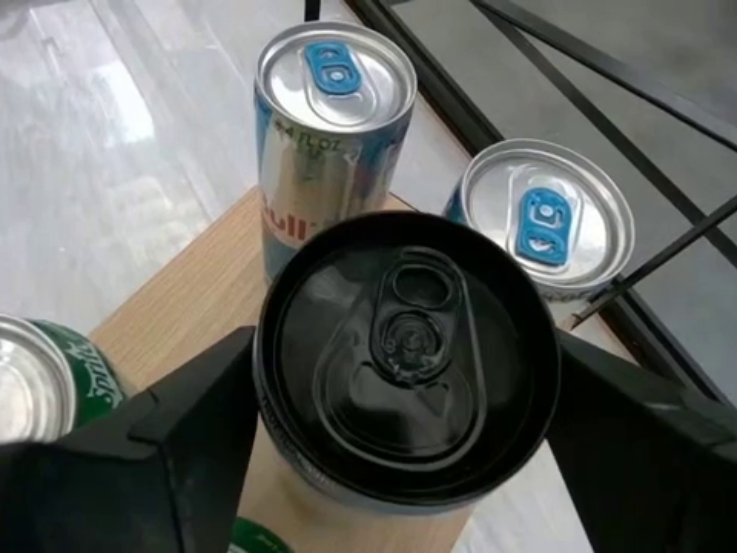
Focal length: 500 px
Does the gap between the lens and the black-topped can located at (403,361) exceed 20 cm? Nope
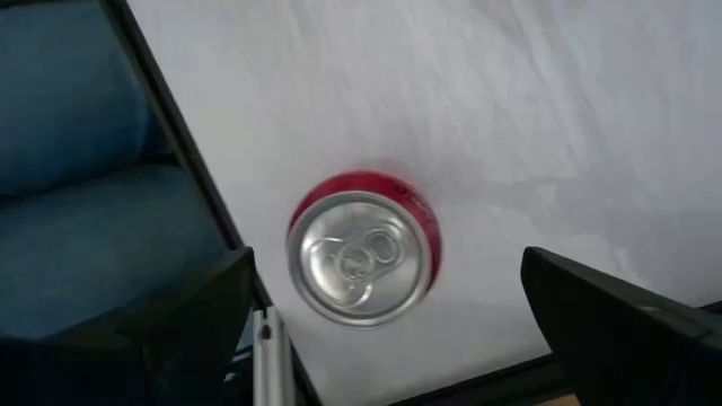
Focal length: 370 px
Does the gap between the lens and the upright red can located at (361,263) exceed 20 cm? Nope
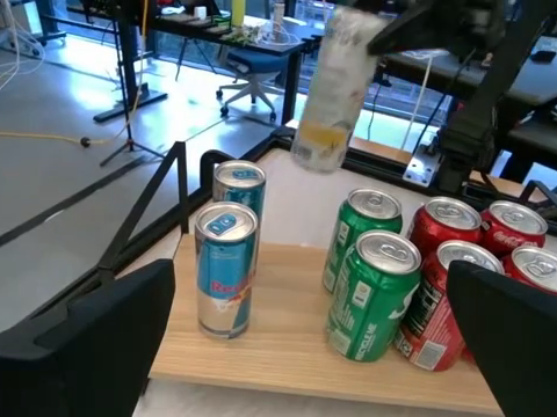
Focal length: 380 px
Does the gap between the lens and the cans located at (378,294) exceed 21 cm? Yep
